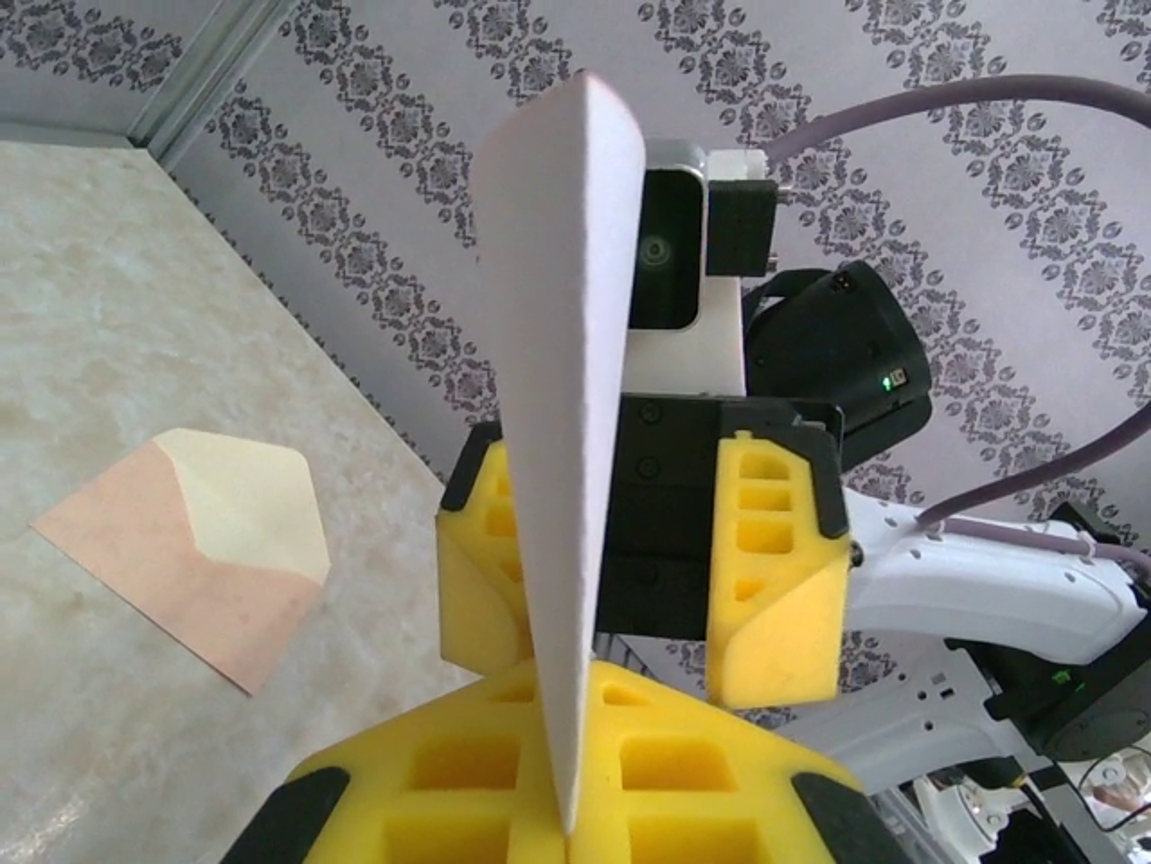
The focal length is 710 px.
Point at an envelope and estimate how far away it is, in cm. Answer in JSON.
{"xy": [189, 549], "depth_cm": 46.5}
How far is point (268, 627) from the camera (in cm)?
47.7
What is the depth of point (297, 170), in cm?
74.7
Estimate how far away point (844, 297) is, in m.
0.253
